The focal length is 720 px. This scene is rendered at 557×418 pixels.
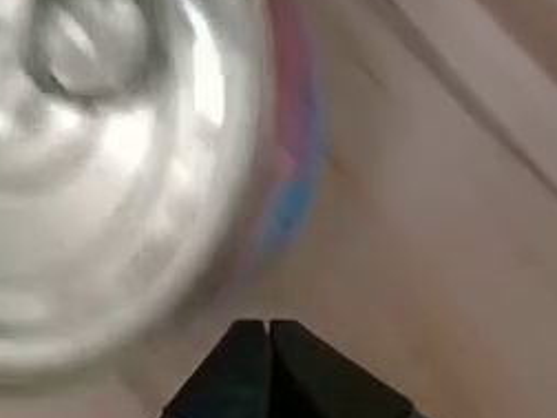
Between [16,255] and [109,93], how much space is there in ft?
0.091

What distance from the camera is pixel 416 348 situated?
12.4 cm

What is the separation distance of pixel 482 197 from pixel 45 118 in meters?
0.071

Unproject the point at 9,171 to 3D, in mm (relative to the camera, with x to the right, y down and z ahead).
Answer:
(-41, -6, 105)

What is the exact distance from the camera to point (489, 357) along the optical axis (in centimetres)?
12.1

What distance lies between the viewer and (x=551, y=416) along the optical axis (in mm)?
118

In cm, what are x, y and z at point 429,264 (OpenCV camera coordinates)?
(2.5, 0.9, 12.3)

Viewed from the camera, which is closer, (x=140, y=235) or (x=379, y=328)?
(x=140, y=235)

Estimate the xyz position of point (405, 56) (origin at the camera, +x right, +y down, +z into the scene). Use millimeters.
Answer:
(21, -26, 124)

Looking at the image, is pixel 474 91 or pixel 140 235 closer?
pixel 140 235

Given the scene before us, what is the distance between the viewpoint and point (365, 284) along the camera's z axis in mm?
126

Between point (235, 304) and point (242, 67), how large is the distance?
0.053m

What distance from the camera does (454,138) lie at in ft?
0.400

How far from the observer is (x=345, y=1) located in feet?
0.417

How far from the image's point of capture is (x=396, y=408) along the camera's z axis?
0.077 meters

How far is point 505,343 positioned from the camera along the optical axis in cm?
12.0

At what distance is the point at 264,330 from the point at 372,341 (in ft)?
0.106

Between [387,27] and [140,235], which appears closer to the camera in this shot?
[140,235]

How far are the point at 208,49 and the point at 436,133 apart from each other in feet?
0.149

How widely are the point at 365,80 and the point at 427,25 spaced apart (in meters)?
0.013

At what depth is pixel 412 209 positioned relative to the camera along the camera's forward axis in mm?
124
